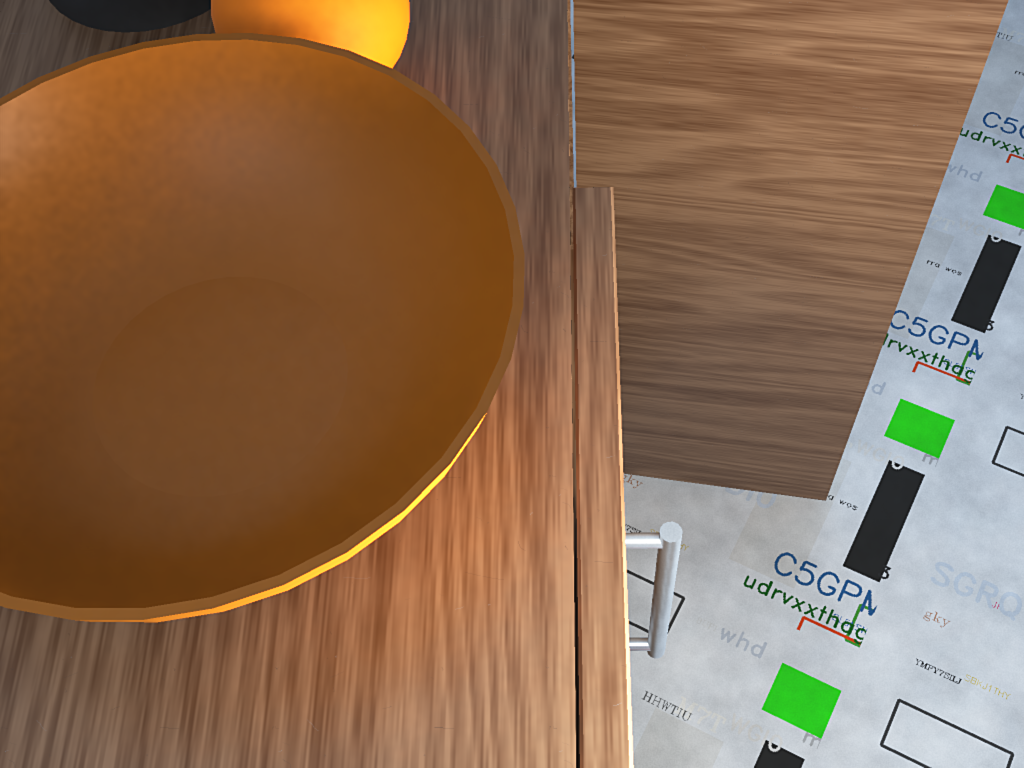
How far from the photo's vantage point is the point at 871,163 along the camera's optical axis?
687 millimetres

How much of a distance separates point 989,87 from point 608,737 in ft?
3.611

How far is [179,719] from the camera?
0.343 meters

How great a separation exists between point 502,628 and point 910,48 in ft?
1.320

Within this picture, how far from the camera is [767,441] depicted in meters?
0.968

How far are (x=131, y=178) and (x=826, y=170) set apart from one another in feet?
1.365

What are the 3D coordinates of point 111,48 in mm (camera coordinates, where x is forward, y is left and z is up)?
(478, 152, 127)

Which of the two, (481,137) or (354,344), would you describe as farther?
(481,137)

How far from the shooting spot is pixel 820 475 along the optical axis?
0.999 meters

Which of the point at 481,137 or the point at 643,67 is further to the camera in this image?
the point at 643,67

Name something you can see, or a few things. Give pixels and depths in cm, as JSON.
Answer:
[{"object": "bowl", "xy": [234, 319], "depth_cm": 40.5}]

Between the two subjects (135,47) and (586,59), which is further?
(586,59)

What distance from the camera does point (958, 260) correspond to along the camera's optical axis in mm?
1153

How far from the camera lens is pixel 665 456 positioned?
101.8cm

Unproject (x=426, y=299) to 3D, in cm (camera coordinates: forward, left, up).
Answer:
(39.0, 2.6, 2.6)

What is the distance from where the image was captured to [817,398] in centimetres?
90.2

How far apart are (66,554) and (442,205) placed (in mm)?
150

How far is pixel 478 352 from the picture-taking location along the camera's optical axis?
1.184 feet
